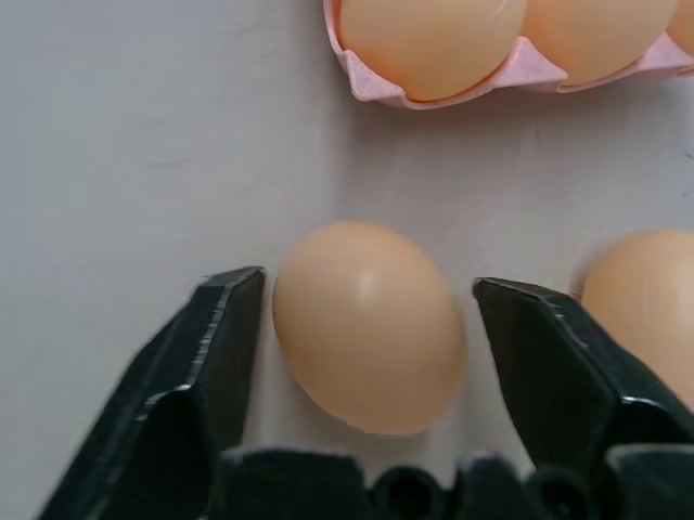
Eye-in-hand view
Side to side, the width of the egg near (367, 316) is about four centimetres.
